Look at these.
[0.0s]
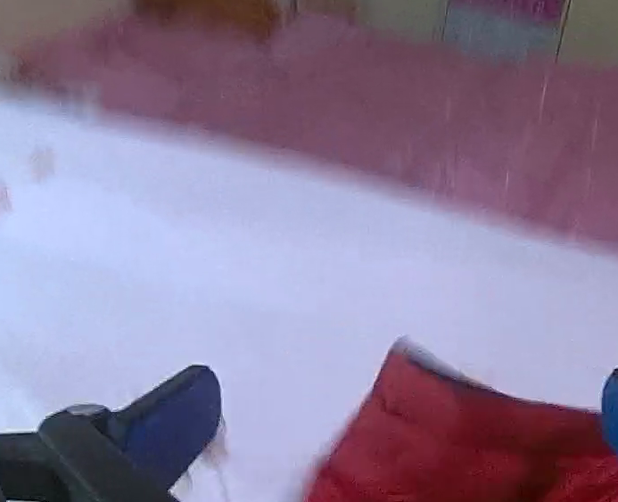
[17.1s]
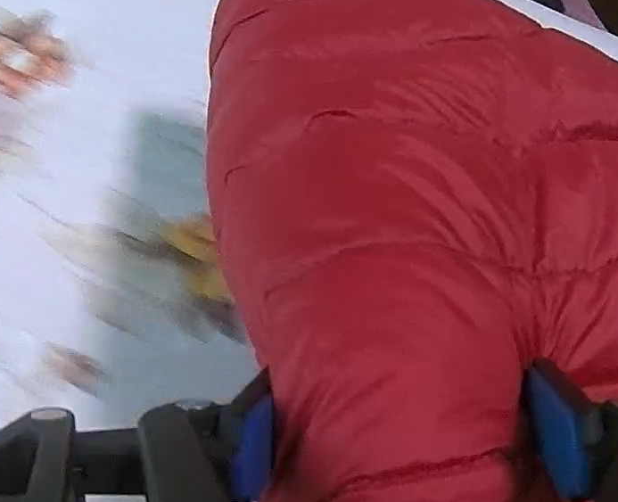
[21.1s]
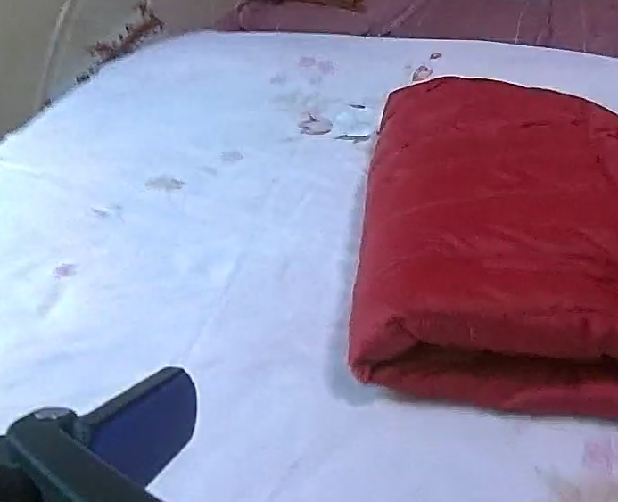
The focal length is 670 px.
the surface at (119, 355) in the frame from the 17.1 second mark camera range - 25.0cm
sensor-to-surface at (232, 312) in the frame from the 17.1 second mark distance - 27.8cm
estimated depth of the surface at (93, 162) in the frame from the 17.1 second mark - 31.3cm
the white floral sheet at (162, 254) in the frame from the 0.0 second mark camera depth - 34.3cm
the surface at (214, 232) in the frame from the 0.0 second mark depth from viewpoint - 36.2cm
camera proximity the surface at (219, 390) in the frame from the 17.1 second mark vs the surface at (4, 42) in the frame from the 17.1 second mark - the surface at (219, 390) in the frame from the 17.1 second mark
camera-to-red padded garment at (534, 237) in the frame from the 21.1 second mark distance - 39.3cm
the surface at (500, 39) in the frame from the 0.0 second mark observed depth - 199.8cm
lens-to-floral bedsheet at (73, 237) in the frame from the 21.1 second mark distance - 54.9cm
